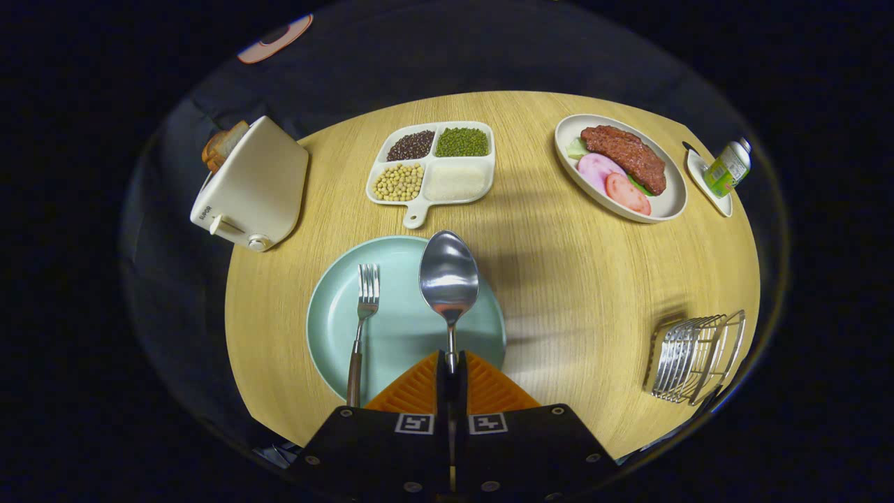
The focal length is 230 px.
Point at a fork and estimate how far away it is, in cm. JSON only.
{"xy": [367, 270], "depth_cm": 23.5}
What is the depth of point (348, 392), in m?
0.166
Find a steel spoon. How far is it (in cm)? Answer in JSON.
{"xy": [448, 267], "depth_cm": 16.2}
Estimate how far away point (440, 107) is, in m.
0.337
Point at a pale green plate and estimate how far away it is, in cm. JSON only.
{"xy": [405, 330], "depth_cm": 21.5}
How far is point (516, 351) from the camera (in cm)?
19.4
